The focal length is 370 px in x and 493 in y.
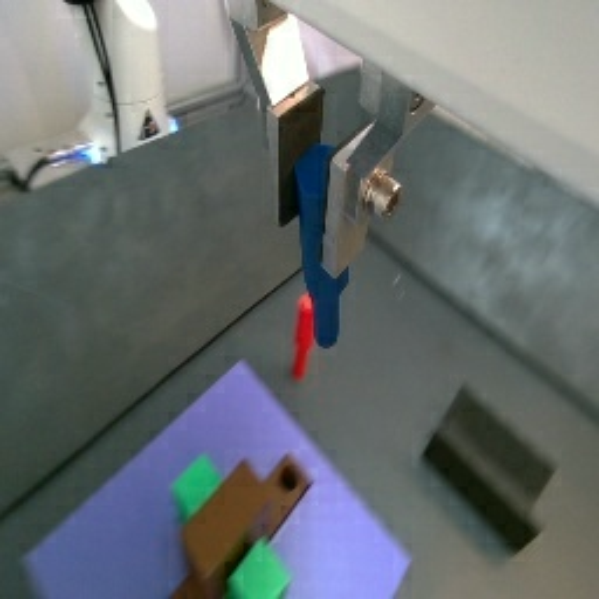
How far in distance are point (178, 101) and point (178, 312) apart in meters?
0.62

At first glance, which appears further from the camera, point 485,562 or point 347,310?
point 347,310

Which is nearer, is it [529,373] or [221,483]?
[221,483]

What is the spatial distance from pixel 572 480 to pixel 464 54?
541mm

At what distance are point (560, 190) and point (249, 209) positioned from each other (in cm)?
47.8

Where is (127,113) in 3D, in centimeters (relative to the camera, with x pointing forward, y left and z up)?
(55.2, 25.0, 21.5)

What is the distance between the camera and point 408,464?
1.438 ft

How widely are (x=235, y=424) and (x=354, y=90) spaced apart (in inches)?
21.30

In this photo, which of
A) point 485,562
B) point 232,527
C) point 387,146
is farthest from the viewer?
point 485,562

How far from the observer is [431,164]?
2.112 feet

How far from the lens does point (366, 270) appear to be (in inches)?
24.75

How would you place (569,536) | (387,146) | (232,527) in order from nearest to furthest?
(387,146)
(232,527)
(569,536)

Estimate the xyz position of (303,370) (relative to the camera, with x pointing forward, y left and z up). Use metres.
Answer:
(0.481, -0.014, -0.068)

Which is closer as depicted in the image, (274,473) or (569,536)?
(274,473)

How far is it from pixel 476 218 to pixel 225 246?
0.41 meters

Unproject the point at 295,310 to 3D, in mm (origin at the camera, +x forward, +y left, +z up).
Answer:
(558, -5, -9)

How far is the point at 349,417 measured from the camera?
1.527ft

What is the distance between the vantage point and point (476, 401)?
1.505 ft

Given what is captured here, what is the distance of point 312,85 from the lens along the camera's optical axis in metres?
0.13

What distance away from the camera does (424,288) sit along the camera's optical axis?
62.0 centimetres

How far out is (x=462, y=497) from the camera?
422mm

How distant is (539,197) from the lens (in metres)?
0.57

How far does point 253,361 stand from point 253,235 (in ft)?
0.47
